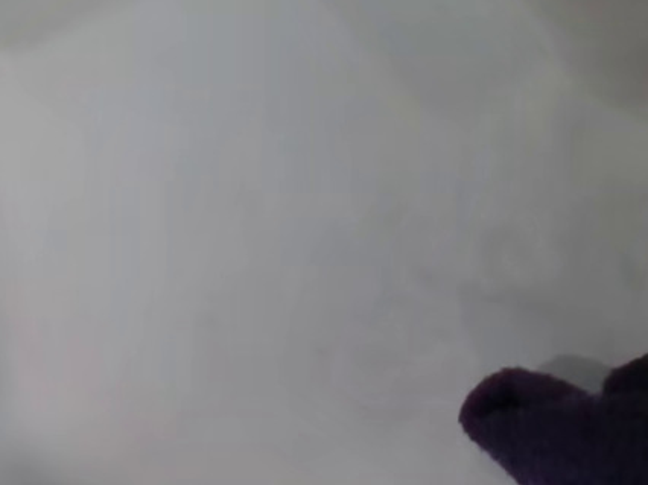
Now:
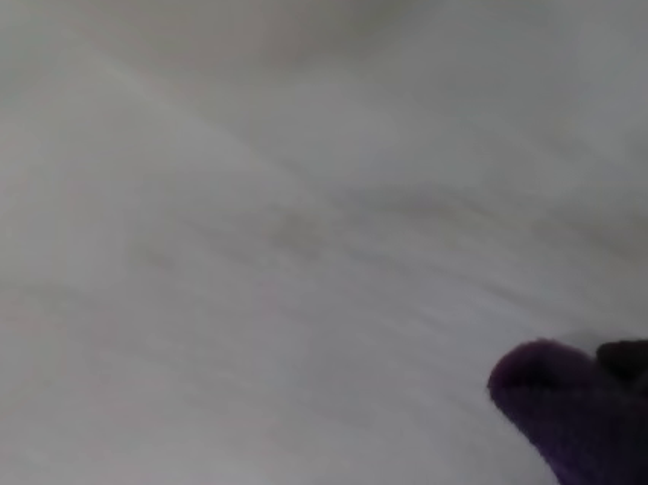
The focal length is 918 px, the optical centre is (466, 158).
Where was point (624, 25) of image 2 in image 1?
out of view
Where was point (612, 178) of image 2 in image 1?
out of view
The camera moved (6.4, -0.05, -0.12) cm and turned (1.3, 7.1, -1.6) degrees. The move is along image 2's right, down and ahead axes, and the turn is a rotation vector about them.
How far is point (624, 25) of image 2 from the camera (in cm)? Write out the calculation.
Match in image 1: out of view, so can't triangulate
Estimated depth ≈ 22.7 cm
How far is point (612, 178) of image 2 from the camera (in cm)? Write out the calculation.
Match in image 1: out of view, so can't triangulate
Estimated depth ≈ 22.0 cm
